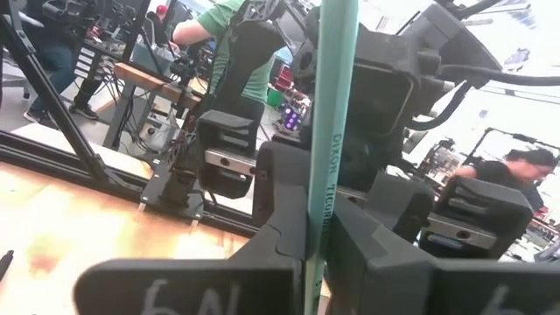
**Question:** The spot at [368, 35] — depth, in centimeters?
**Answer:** 16.6 centimetres.

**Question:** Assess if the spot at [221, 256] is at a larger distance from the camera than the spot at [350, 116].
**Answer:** Yes.

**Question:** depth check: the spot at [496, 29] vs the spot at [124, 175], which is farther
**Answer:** The spot at [496, 29].

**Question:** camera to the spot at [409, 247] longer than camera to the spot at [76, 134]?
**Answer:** No.

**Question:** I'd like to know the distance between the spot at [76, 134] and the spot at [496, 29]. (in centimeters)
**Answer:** 470.1 centimetres.

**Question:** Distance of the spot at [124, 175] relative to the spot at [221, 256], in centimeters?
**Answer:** 27.0 centimetres.

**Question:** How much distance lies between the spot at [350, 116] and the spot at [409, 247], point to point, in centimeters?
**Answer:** 11.5 centimetres.

